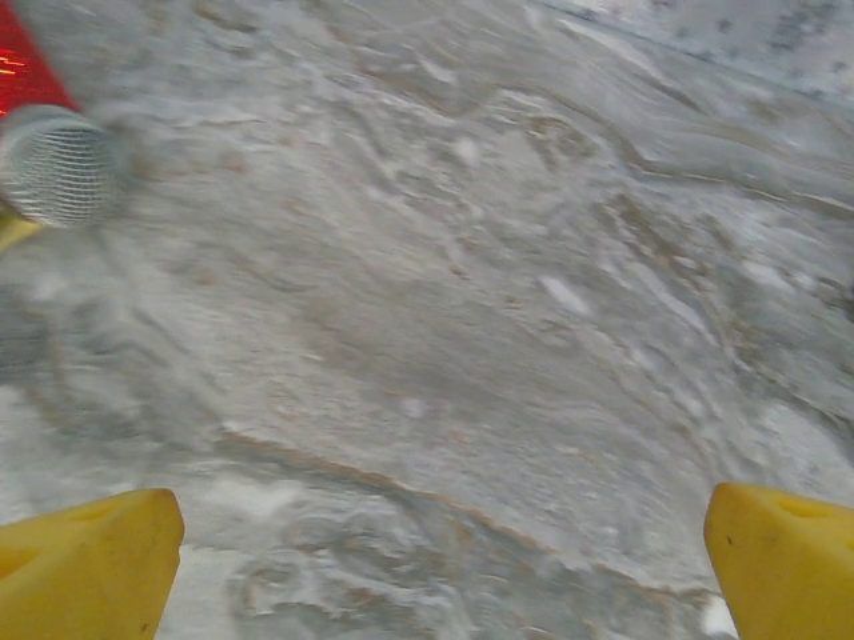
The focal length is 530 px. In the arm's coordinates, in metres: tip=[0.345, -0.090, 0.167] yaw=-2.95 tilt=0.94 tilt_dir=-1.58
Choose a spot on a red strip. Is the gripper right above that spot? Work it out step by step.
Red strip: at (24, 68)
Going straight down, the gripper lands at: (349, 557)
Offset right in the image ≈ -0.173 m
Offset up in the image ≈ 0.206 m
Image right, in the arm's axes = (cos(yaw), sin(yaw)) = (cos(-2.95), sin(-2.95)) = (-0.982, -0.190)
Image up, in the arm's axes = (-sin(yaw), cos(yaw)) = (0.190, -0.982)
Move = offset right × image right + offset up × image up = -0.173 × (-0.982, -0.190) + 0.206 × (0.190, -0.982) = (0.209, -0.169) m
New position = tip + move = (0.345, -0.090) + (0.209, -0.169) = (0.554, -0.259) m
Distance to move = √(0.209² + (-0.169)²) = 0.269 m
Lined up (within 0.02 m)? 0.269 ≥ 0.02, so no
